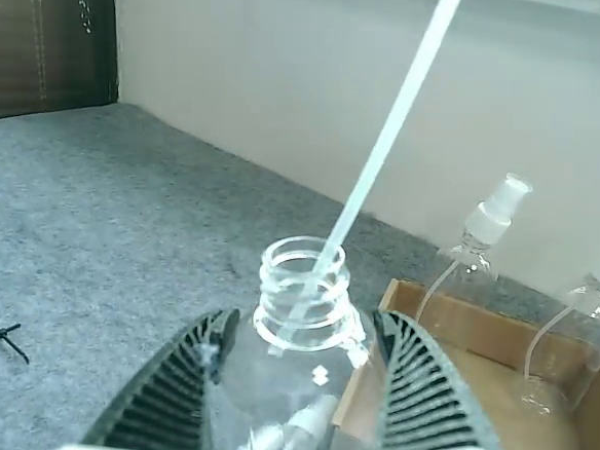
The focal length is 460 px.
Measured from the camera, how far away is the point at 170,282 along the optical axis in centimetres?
37.4

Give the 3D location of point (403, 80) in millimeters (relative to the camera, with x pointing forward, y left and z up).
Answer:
(457, -102, 143)

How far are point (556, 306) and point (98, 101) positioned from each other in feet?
2.28

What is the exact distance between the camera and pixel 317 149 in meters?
0.54

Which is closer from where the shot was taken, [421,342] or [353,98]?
[421,342]

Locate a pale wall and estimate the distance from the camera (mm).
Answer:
[289,64], 533 mm

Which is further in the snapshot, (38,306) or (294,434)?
(38,306)

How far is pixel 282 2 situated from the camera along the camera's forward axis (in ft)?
1.68

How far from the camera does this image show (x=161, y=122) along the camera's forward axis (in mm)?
682

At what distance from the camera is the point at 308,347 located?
104 mm

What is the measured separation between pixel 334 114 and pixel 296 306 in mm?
441

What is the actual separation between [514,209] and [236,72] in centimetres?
41.5

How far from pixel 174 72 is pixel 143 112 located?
96 mm

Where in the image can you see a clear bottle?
[305, 291]

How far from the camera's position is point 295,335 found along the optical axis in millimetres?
104

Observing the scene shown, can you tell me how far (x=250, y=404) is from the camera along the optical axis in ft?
0.33

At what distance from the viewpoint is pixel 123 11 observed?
66.9cm

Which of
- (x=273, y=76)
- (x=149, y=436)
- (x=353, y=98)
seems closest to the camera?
(x=149, y=436)

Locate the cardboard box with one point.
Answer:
(463, 337)

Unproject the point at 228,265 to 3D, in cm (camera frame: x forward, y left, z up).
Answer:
(40.3, 6.2, -3.5)
